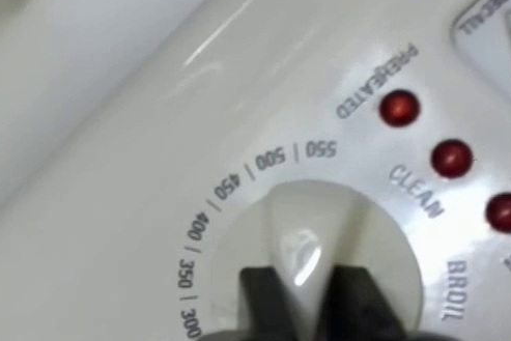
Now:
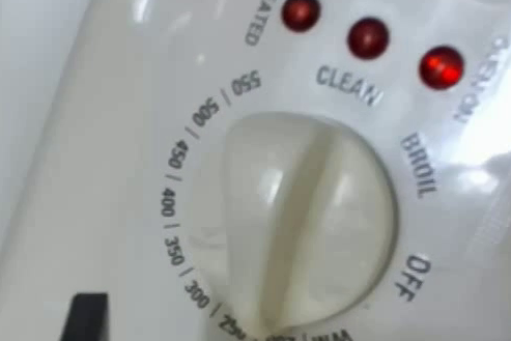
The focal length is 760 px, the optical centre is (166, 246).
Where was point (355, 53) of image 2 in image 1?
[434, 166]
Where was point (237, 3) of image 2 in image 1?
[343, 75]
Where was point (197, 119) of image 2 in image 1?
[259, 162]
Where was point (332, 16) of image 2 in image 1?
[426, 124]
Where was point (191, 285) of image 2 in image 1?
[188, 312]
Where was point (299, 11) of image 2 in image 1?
[397, 107]
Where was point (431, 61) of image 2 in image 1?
[501, 203]
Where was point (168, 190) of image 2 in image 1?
[203, 215]
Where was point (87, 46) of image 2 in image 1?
[178, 49]
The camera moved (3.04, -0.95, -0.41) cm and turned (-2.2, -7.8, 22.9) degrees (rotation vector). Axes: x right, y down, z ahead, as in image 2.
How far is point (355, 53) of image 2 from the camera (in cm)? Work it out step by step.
Same point in image 1: (434, 166)
Lens distortion: small
Without the rotation = (434, 166) rotated by (2.2, 7.8, -22.9) degrees = (494, 6)
Parallax in x = 494 - 355 = 139 px
Pixels from centre = 494 - 166 = 328 px
Depth = (focal length × move right - pixels from centre × move ahead) / parallax = (760 × 3.04 - 328 × (-0.41)) / 139 = (2310.4 - (-134.48)) / 139 = 2444.88 / 139 = 17.6 cm
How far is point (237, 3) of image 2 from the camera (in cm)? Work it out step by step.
Same point in image 1: (343, 75)
Lens distortion: small
Without the rotation = (343, 75) rotated by (2.2, 7.8, -22.9) degrees = (364, -41)
Parallax in x = 364 - 237 = 127 px
Pixels from centre = 364 - 166 = 198 px
Depth = (focal length × move right - pixels from centre × move ahead) / parallax = (760 × 3.04 - 198 × (-0.41)) / 127 = (2310.4 - (-81.18)) / 127 = 2391.58 / 127 = 18.8 cm
